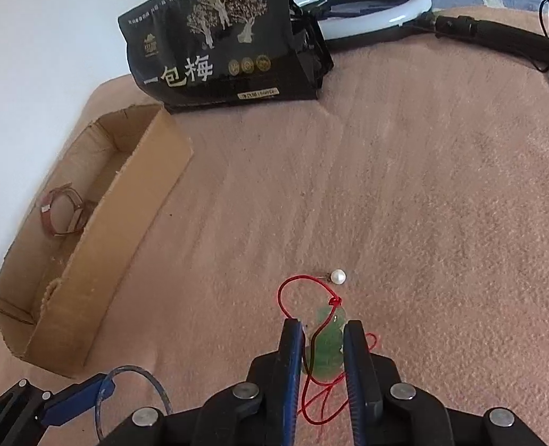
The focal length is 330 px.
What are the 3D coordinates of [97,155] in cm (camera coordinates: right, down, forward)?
(-23.3, -9.0, 37.8)

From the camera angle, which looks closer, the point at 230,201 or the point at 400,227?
the point at 400,227

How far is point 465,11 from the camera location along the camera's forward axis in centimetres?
30.4

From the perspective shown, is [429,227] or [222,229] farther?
[222,229]

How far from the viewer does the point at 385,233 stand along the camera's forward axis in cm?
19.7

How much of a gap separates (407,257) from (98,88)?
682mm

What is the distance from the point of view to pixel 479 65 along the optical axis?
252 millimetres

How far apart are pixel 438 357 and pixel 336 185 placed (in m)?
0.137

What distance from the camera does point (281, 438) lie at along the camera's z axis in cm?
6.4

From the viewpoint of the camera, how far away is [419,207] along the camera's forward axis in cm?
19.7

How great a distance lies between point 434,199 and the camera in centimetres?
19.6

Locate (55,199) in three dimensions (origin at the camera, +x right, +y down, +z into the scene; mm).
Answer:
(-273, -33, 339)

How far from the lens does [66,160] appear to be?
0.346 meters

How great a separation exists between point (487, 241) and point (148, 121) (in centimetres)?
32.6

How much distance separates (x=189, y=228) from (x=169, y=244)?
0.023m

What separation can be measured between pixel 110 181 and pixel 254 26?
241mm

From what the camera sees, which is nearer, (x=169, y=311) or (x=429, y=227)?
(x=429, y=227)

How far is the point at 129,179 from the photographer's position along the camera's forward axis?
0.826 ft

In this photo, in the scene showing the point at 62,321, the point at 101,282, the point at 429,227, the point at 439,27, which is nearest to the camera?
the point at 429,227

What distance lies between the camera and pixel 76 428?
210mm

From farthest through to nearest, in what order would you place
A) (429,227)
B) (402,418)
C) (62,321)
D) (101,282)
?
(101,282), (62,321), (429,227), (402,418)

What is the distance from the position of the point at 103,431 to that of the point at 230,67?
0.353 meters

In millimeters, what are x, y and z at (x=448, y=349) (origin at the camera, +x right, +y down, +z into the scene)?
(90, 66, 145)
